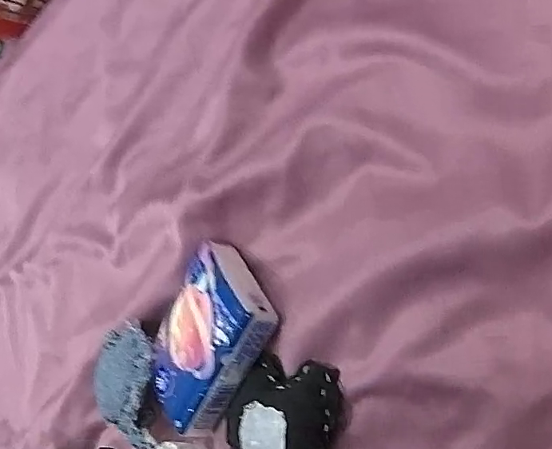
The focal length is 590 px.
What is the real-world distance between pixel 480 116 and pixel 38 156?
36.0 centimetres

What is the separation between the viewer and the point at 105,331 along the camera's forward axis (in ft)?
1.11

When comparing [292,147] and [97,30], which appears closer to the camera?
[292,147]

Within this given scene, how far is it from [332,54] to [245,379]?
0.448 ft

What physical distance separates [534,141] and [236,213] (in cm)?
12.6

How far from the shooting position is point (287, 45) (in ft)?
0.83

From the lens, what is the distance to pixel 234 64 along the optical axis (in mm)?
257

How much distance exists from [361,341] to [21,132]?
0.39 m

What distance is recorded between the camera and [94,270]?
358mm

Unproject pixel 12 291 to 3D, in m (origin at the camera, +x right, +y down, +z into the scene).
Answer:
(-0.215, 0.050, 0.452)

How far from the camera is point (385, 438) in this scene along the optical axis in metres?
0.20

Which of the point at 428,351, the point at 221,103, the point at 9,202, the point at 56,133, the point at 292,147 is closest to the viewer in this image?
the point at 428,351

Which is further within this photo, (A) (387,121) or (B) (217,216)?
(B) (217,216)

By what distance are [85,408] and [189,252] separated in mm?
135

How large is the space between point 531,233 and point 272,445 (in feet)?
0.39

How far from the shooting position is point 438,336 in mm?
191

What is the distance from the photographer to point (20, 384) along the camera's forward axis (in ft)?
1.41

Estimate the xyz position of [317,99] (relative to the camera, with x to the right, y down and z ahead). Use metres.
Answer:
(0.017, -0.051, 0.237)

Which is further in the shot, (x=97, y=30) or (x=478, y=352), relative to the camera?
(x=97, y=30)

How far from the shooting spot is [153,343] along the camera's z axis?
0.881ft

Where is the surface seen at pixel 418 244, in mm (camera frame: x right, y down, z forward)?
(48, 6, 196)

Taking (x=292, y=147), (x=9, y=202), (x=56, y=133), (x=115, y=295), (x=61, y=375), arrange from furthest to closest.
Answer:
(x=9, y=202), (x=56, y=133), (x=61, y=375), (x=115, y=295), (x=292, y=147)

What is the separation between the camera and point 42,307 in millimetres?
410
